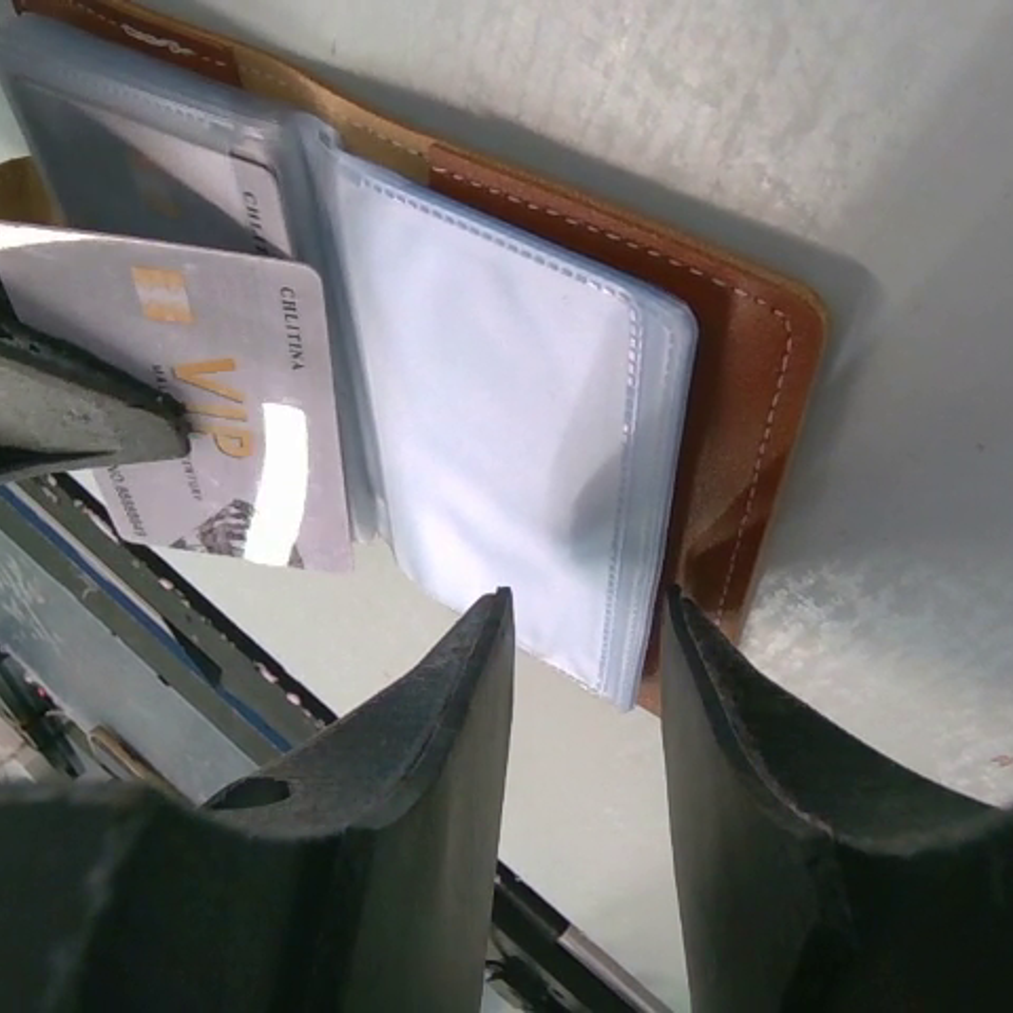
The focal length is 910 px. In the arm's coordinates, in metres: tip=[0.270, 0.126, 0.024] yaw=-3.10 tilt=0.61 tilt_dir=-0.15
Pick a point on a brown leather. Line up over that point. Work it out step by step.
Brown leather: at (756, 311)
Spot straight below the gripper: (599, 593)
Error right in the picture ≈ 0.018 m
Error up in the picture ≈ 0.058 m
Picture right, in the arm's axes = (cos(yaw), sin(yaw)) = (cos(-3.10), sin(-3.10)) = (-0.999, -0.042)
Picture up, in the arm's axes = (-sin(yaw), cos(yaw)) = (0.042, -0.999)
Move = error right × picture right + error up × picture up = 0.018 × (-0.999, -0.042) + 0.058 × (0.042, -0.999) = (-0.016, -0.059) m
New position = tip + move = (0.270, 0.126) + (-0.016, -0.059) = (0.254, 0.067) m
Distance to move = √((-0.016)² + (-0.059)²) = 0.061 m
Lined up to begin with (within 0.02 m)? 0.061 ≥ 0.02, so no
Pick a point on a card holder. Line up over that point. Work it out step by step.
Card holder: at (515, 370)
Spot straight below the gripper: (599, 593)
Error right in the picture ≈ -0.015 m
Error up in the picture ≈ 0.038 m
Picture right, in the arm's axes = (cos(yaw), sin(yaw)) = (cos(-3.10), sin(-3.10)) = (-0.999, -0.042)
Picture up, in the arm's axes = (-sin(yaw), cos(yaw)) = (0.042, -0.999)
Move = error right × picture right + error up × picture up = -0.015 × (-0.999, -0.042) + 0.038 × (0.042, -0.999) = (0.017, -0.037) m
New position = tip + move = (0.270, 0.126) + (0.017, -0.037) = (0.287, 0.089) m
Distance to move = √(0.017² + (-0.037)²) = 0.041 m
Lined up to begin with (within 0.02 m)? 0.041 ≥ 0.02, so no
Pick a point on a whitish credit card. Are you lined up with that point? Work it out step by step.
Whitish credit card: at (203, 317)
Spot straight below the gripper: (599, 593)
Error right in the picture ≈ -0.074 m
Error up in the picture ≈ 0.031 m
Picture right, in the arm's axes = (cos(yaw), sin(yaw)) = (cos(-3.10), sin(-3.10)) = (-0.999, -0.042)
Picture up, in the arm's axes = (-sin(yaw), cos(yaw)) = (0.042, -0.999)
Move = error right × picture right + error up × picture up = -0.074 × (-0.999, -0.042) + 0.031 × (0.042, -0.999) = (0.075, -0.028) m
New position = tip + move = (0.270, 0.126) + (0.075, -0.028) = (0.345, 0.098) m
Distance to move = √(0.075² + (-0.028)²) = 0.080 m
Lined up (within 0.02 m)? 0.080 ≥ 0.02, so no
